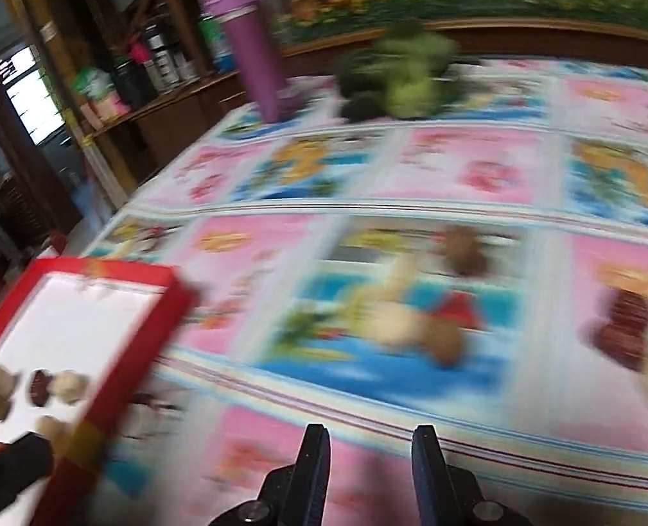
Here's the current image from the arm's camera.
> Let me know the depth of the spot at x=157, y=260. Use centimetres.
about 31.6 cm
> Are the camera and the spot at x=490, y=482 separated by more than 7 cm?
yes
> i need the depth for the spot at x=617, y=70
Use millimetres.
about 338 mm
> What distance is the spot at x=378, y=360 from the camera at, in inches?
about 6.7 in
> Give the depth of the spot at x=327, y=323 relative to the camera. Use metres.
about 0.198 m
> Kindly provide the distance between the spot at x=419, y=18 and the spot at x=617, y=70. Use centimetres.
about 87.1 cm
